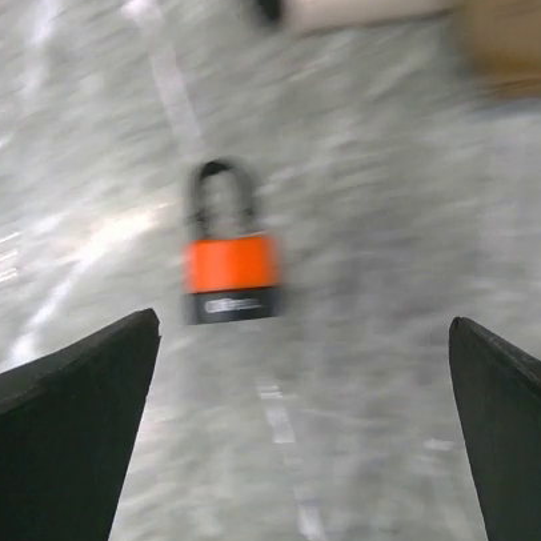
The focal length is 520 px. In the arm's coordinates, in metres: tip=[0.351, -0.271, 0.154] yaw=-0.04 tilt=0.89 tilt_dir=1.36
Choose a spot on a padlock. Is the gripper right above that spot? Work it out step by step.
Padlock: at (232, 277)
Going straight down, the gripper lands at: (265, 296)
Error right in the picture ~ -0.016 m
Error up in the picture ~ 0.009 m
Picture right, in the arm's axes = (cos(yaw), sin(yaw)) = (cos(-0.04), sin(-0.04)) = (0.999, -0.040)
Picture up, in the arm's axes = (-sin(yaw), cos(yaw)) = (0.040, 0.999)
Move = error right * picture right + error up * picture up = -0.016 * (0.999, -0.040) + 0.009 * (0.040, 0.999) = (-0.016, 0.010) m
New position = tip + move = (0.351, -0.271) + (-0.016, 0.010) = (0.335, -0.261) m
Distance to move = sqrt((-0.016)**2 + 0.010**2) = 0.019 m
Lined up (within 0.02 m)? 0.019 < 0.02, so yes
